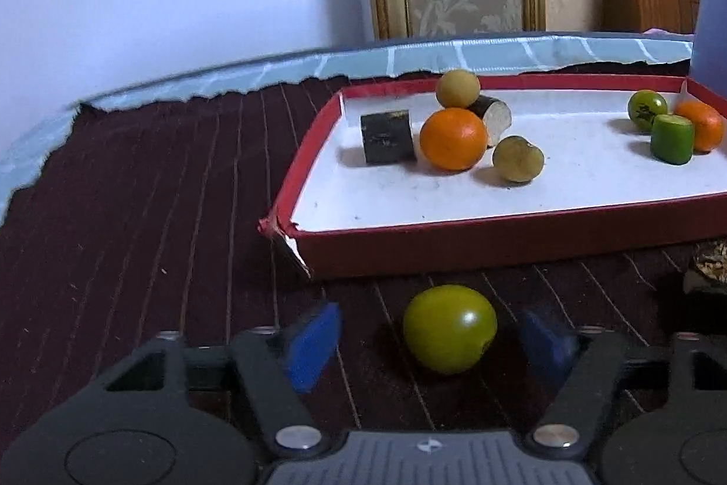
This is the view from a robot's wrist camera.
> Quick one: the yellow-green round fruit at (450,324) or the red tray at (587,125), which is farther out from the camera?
The red tray is the more distant one.
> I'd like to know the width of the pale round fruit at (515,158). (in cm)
Maybe 3.0 centimeters.
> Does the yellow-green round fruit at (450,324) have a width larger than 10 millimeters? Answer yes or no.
yes
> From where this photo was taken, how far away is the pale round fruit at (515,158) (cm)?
Depth: 25.6 centimeters.
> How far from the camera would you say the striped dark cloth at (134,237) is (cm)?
It's about 24.8 centimeters away.
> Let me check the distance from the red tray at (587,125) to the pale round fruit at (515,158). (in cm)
It's about 11.5 centimeters.
